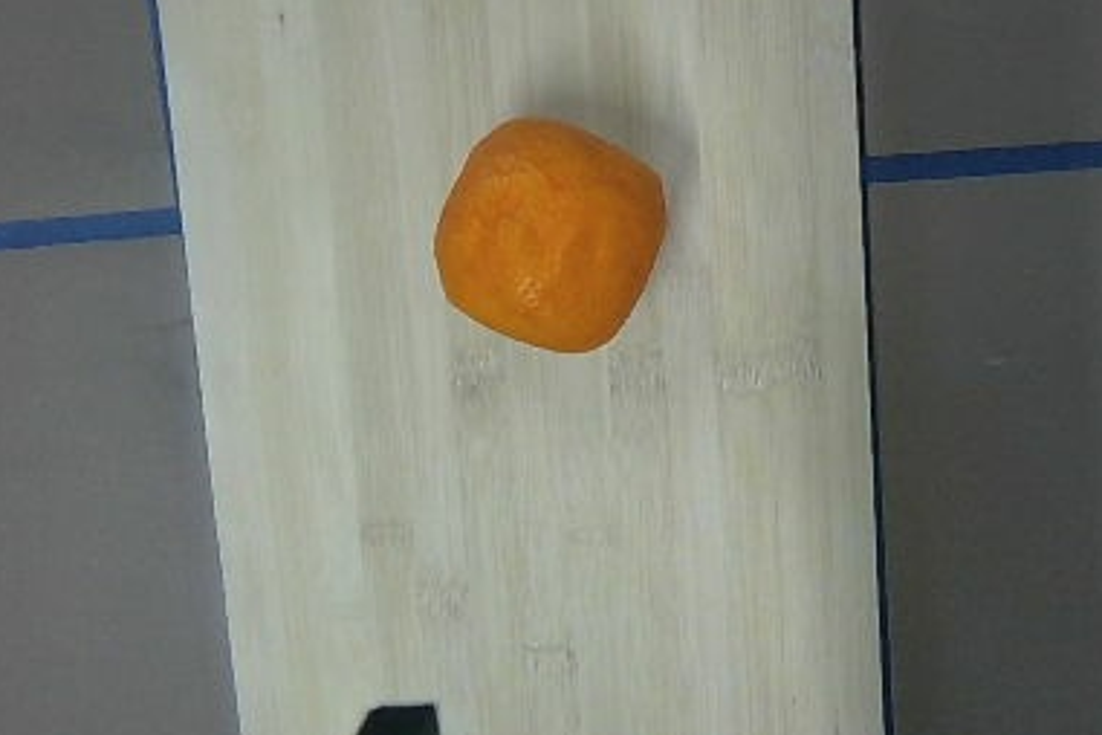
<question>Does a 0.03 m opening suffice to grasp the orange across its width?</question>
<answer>no</answer>
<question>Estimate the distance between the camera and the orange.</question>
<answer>approximately 0.407 m</answer>
